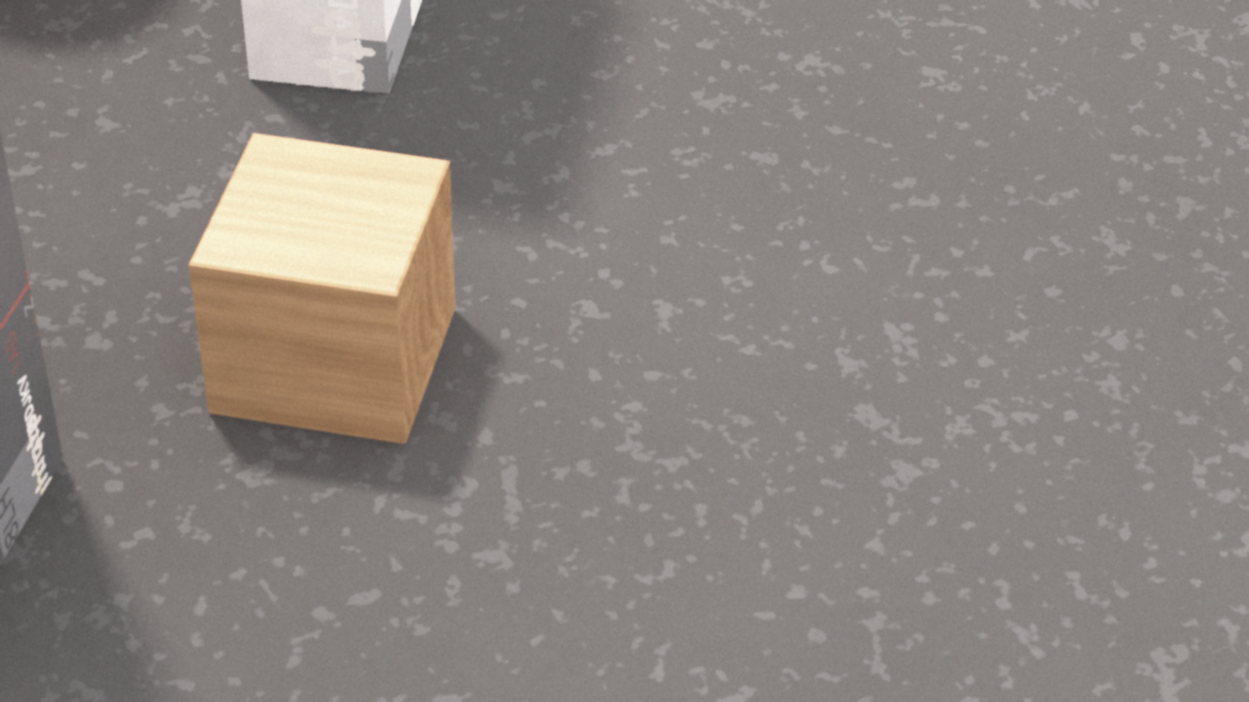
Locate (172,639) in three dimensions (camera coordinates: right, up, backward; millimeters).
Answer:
(-93, -59, -520)

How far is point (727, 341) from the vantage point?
0.59 meters

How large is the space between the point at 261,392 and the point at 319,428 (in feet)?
0.05

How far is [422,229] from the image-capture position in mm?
546

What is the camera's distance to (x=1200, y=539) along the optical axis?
1.789 ft

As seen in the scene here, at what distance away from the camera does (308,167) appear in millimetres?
560

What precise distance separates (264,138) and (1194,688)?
233mm

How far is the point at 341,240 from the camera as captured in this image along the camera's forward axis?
21.34 inches

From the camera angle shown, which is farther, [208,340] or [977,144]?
[977,144]

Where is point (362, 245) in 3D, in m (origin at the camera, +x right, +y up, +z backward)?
(-0.056, 0.023, -0.541)

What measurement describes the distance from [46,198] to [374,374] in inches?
4.76

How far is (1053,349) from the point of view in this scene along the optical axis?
58.8cm

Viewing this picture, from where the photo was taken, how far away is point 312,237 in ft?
1.78

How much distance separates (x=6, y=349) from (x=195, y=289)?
0.04 meters

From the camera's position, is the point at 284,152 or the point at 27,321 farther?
the point at 284,152

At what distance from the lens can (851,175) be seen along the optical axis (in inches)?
24.89

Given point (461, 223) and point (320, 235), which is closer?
point (320, 235)
